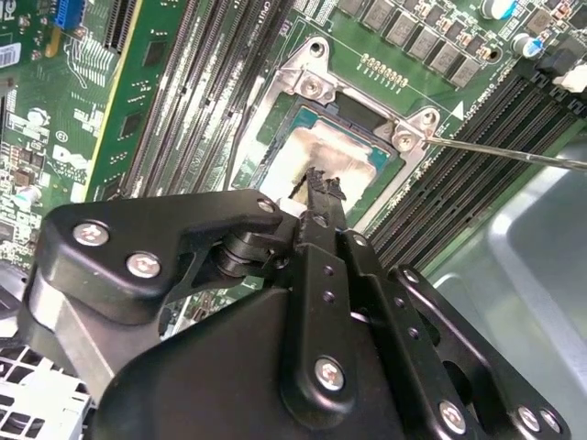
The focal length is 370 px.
Operator: If I'm looking through this camera, how far away is the surface at (x=582, y=354)? Use a full sentence.
Robot: Measured from the camera, the surface at (x=582, y=354) is 13 centimetres away.
Operator: What distance separates the surface at (x=270, y=389) from the camera? Use a full sentence.
Robot: The camera depth at the surface at (x=270, y=389) is 6 centimetres.
Operator: Could you estimate how far the surface at (x=41, y=362) is from the camera? Use a full sentence.
Robot: The distance between the lens and the surface at (x=41, y=362) is 24 centimetres.
Operator: Estimate how far from the lens the surface at (x=548, y=294) is. Use a full sentence.
Robot: The estimated depth of the surface at (x=548, y=294) from the camera is 15 centimetres.
Operator: Is the surface at (x=16, y=258) nearer to the point the photo was taken from than the surface at (x=262, y=130)? Write 1 for yes and 0 for no.
Robot: 0
